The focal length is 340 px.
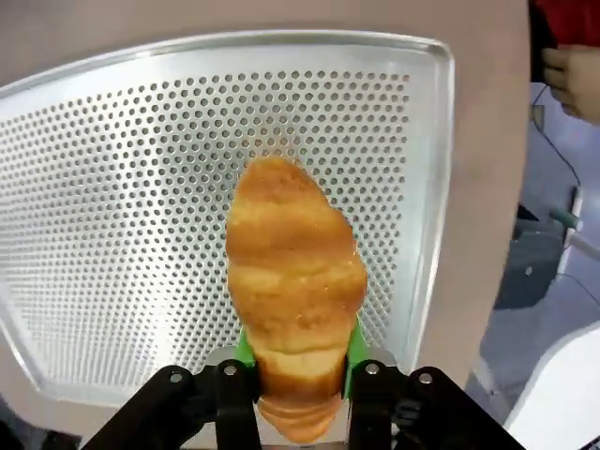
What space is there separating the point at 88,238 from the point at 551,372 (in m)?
0.570

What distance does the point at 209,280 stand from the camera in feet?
0.803

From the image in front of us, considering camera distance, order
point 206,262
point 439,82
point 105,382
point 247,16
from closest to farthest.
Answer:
point 247,16 → point 439,82 → point 206,262 → point 105,382

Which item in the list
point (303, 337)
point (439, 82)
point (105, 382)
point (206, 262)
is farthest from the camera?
point (105, 382)

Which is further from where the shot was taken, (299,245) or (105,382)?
(105,382)

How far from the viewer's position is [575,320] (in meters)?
1.523

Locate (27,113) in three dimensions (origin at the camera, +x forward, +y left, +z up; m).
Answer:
(0.179, 0.199, 0.086)

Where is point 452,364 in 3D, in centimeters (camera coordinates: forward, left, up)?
(31.2, -15.8, -13.8)

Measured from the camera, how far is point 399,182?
0.752ft

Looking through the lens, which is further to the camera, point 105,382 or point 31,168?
point 105,382

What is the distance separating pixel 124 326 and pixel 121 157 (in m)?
0.143

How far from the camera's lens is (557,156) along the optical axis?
119.1 centimetres

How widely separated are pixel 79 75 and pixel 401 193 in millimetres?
240

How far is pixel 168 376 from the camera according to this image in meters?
0.094

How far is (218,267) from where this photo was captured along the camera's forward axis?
0.241 metres

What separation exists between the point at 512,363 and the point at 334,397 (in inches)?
81.46

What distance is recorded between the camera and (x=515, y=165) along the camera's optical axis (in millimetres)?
234

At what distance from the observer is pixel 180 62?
183 mm

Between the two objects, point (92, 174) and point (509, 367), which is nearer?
point (92, 174)

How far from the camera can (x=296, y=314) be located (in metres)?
0.103

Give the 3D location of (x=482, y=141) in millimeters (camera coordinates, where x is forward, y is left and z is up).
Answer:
(224, -136, 68)

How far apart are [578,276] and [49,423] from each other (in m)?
2.186

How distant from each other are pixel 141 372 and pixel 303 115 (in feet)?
0.866
